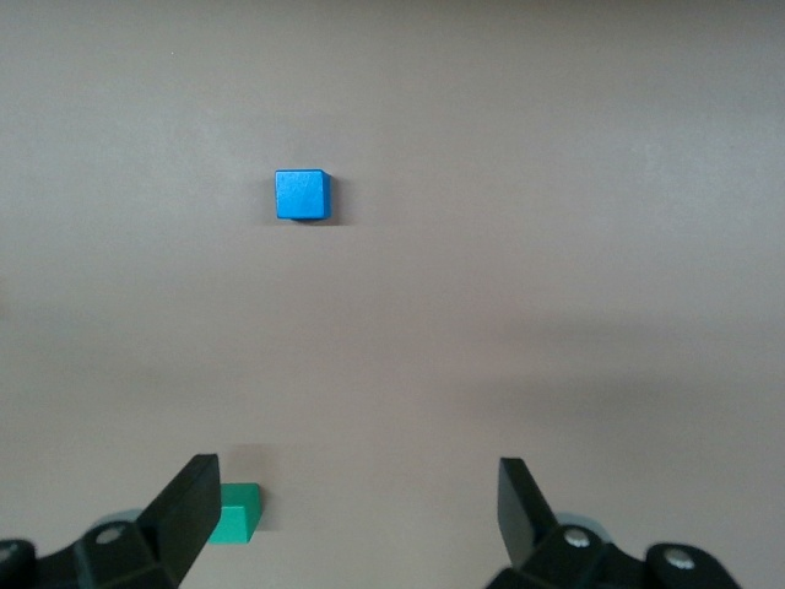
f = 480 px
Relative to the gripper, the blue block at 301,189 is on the left.
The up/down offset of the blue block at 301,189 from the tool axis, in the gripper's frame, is 131mm up.
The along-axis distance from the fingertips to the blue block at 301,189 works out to 339mm.
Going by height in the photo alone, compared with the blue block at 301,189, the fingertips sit lower.
